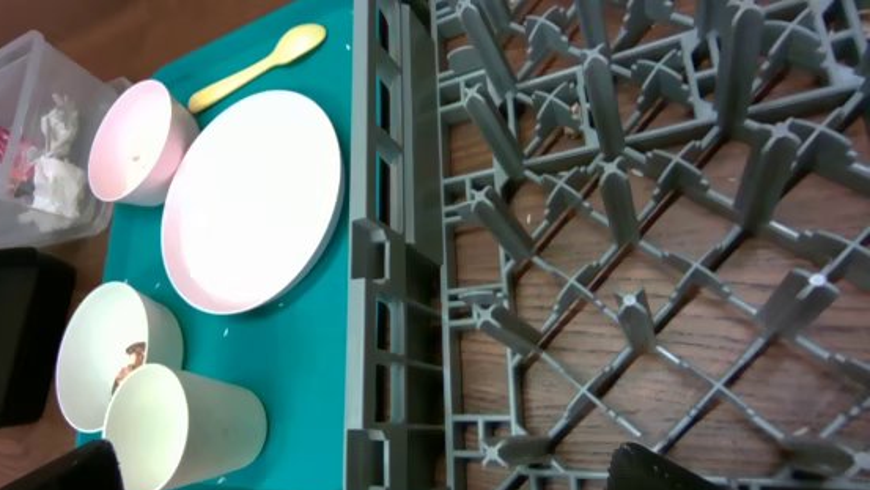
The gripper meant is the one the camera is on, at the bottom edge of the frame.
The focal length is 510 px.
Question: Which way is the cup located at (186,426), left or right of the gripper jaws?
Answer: left

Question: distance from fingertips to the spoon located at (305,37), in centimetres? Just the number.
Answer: 42.2

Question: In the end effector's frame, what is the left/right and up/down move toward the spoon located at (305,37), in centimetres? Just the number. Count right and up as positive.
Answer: [-5.1, 8.0]

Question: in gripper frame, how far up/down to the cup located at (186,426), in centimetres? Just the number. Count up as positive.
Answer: -12.4

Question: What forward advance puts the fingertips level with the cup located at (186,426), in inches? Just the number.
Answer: 6.2

